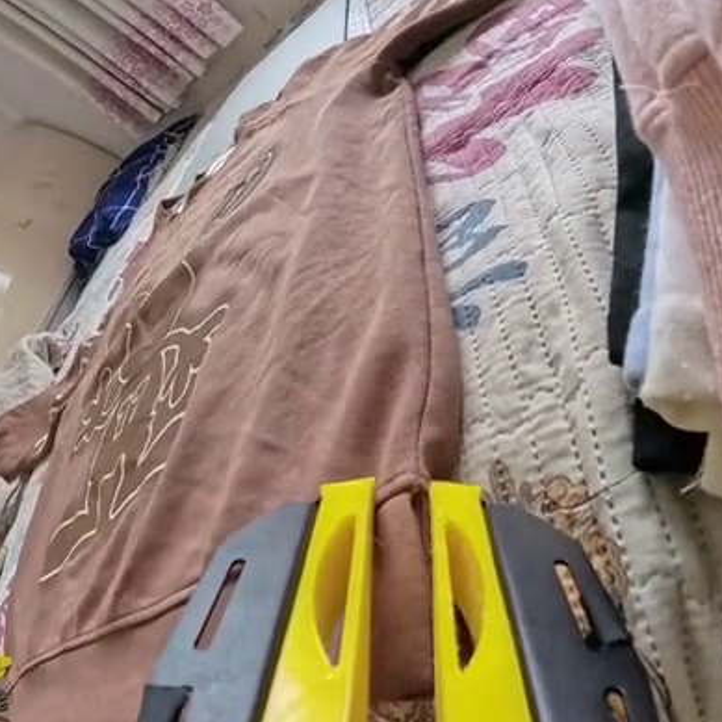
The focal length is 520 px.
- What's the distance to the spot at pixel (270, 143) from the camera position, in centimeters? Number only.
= 81.9
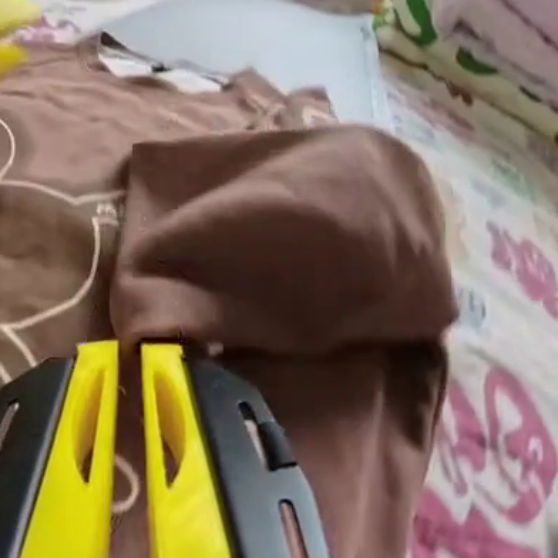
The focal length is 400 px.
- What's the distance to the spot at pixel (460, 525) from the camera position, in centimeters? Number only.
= 34.1
